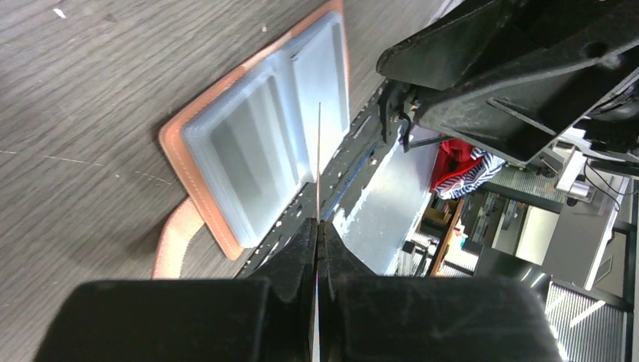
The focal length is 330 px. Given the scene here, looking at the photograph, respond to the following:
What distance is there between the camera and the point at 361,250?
1.559 feet

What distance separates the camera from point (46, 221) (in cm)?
11.4

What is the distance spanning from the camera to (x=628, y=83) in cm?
15.1

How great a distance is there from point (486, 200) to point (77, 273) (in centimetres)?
527.4

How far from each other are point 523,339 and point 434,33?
181 mm

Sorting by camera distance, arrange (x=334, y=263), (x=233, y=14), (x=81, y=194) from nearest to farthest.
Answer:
1. (x=334, y=263)
2. (x=81, y=194)
3. (x=233, y=14)

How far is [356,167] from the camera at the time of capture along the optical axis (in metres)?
0.354

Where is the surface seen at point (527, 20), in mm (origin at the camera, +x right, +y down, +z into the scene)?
(119, -92, 187)

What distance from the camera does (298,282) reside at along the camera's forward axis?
0.074 m

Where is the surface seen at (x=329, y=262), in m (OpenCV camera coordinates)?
(0.003, 0.022, 0.089)

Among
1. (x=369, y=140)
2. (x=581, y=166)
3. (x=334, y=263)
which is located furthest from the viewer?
(x=581, y=166)

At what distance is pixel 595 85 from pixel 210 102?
183mm

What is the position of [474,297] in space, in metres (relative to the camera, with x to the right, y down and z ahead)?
(0.015, 0.012, 0.032)

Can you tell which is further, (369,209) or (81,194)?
(369,209)

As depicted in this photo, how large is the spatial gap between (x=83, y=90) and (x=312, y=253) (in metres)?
0.095

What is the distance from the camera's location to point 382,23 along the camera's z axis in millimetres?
300

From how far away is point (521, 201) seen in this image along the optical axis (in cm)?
457.9

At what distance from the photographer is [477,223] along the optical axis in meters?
4.460

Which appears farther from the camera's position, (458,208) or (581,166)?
(458,208)

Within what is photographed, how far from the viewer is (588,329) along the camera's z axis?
12.600 feet

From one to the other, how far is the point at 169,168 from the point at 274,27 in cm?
9.5

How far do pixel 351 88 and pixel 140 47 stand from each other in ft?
0.631

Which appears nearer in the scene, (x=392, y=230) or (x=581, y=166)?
(x=392, y=230)
